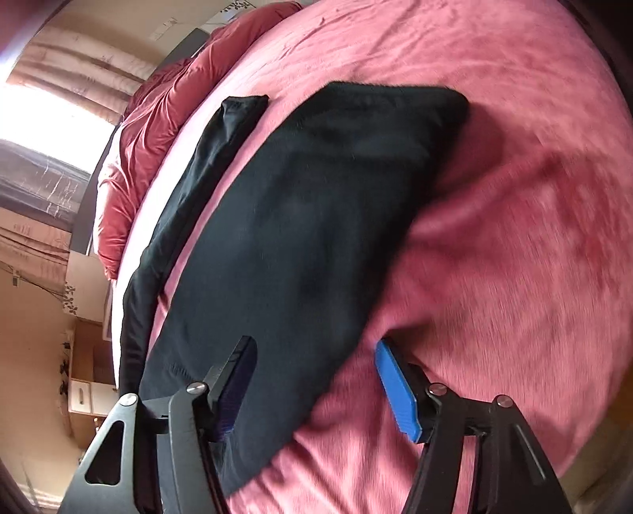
Please report the distance between the lens and the spot at pixel 479,234. Don't use digits.
Answer:
four inches
depth of the spot at pixel 335,227
Don't use digits.
Answer:
five inches
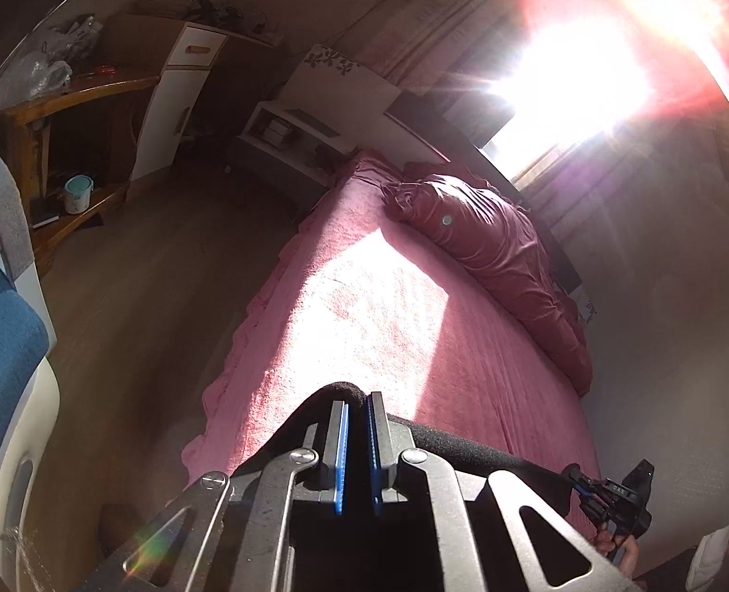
Please report the distance between the lens and the spot at pixel 255,234. Don't use digits.
Answer:
forty-eight inches
depth of the spot at pixel 247,152
Don't use digits.
Answer:
forty-nine inches
